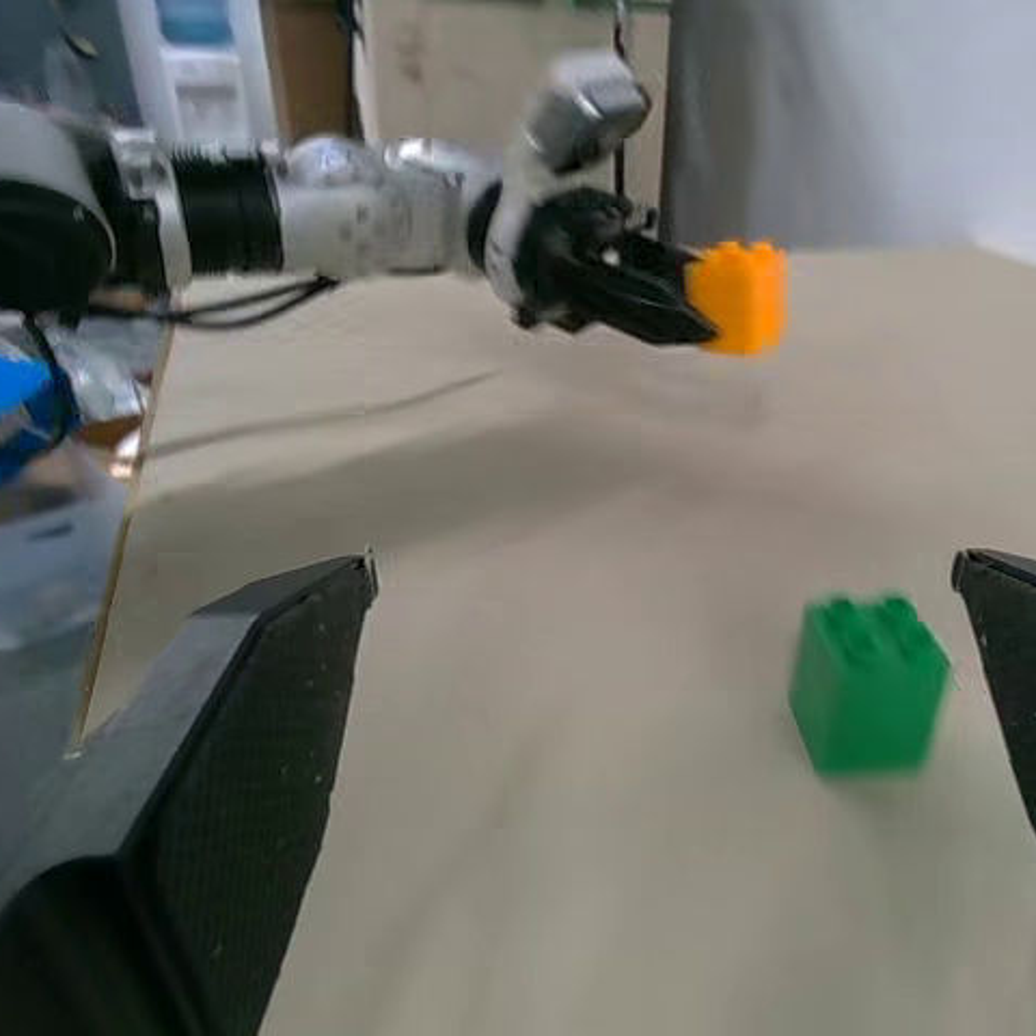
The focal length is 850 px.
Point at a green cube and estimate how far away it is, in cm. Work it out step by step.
Location: (868, 685)
Opposite edges: (869, 603), (869, 771)
Size in pixels = 771 - 603 = 168 px
Real size ≈ 4.7 cm
Depth = focal length × real size / size in pixels = 850 × 4.7 / 168 = 23.8 cm
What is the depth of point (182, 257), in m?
0.336
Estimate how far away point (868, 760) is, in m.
0.235
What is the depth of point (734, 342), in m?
0.383
